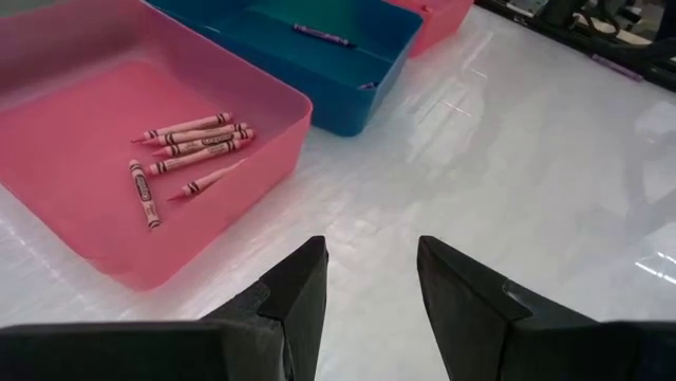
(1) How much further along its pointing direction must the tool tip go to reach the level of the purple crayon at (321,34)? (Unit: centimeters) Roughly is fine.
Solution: 42
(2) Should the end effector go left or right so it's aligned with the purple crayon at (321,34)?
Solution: left
